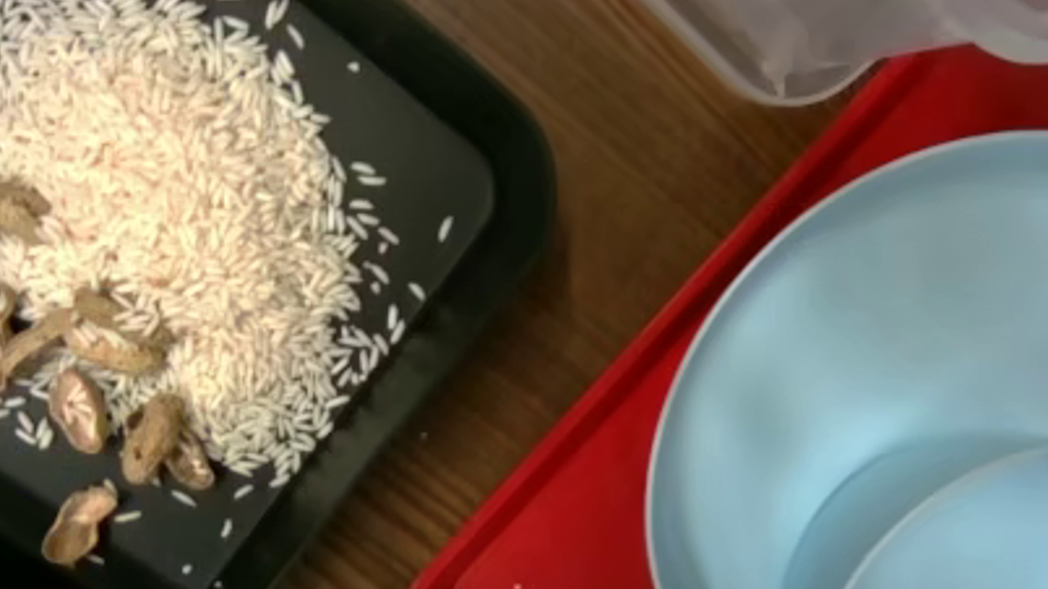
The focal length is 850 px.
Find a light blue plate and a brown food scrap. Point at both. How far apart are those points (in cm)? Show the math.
Light blue plate: pixel (1033, 287), depth ≈ 23.6 cm
Brown food scrap: pixel (71, 538), depth ≈ 23.8 cm
Offset across the image ≈ 28.0 cm
Depth offset = 23.8 − 23.6 = 0.2 cm
Total distance = √(offset across the image² + depth offset²) = √(28.0² + 0.2²) = 28.0 cm
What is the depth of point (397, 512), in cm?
24.6
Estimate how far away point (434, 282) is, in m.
0.227
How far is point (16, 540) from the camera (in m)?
0.239
